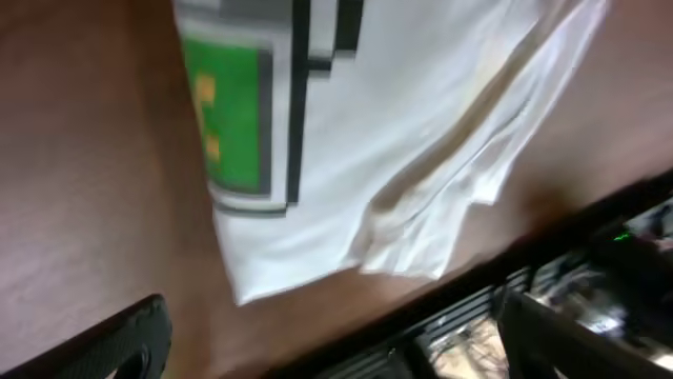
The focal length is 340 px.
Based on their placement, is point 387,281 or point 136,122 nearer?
point 136,122

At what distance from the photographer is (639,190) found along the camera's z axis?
39.4 cm

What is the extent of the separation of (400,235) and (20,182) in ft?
0.649

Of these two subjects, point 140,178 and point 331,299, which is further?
point 331,299

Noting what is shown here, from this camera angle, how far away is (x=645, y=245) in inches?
13.67

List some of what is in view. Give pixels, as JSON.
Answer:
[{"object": "shirt", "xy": [422, 125]}]

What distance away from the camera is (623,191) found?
38.1 cm

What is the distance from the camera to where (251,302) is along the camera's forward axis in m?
0.261

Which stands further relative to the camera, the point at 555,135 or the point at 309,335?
the point at 309,335

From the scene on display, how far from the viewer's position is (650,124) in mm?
325

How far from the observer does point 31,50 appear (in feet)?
0.439

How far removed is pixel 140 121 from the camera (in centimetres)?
16.3

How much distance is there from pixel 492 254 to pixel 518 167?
0.350ft

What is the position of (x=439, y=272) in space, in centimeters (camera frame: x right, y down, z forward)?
(7.5, 6.0, 25.2)

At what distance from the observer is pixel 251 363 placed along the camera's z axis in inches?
12.04

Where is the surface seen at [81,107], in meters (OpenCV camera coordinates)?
(-0.114, -0.037, 0.150)

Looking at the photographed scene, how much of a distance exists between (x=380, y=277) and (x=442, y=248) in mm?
82

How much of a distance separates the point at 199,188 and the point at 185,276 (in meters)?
0.069
